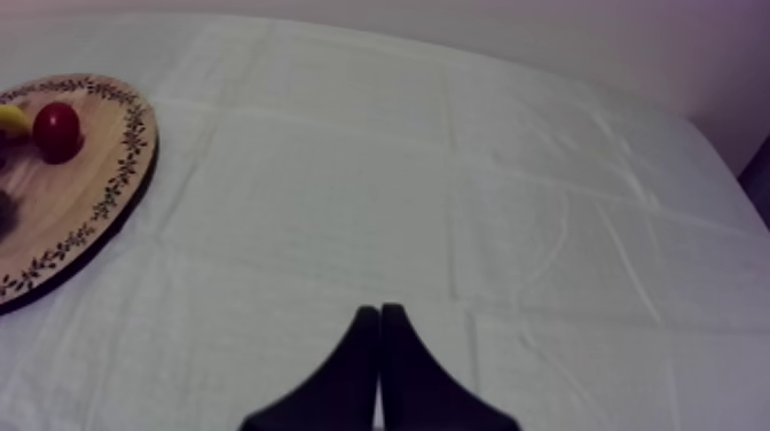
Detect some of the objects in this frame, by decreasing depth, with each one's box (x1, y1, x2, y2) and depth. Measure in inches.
white tablecloth: [0, 15, 770, 431], 15.2 in
red tomato: [32, 102, 81, 164], 11.0 in
round wooden board: [0, 75, 158, 314], 10.5 in

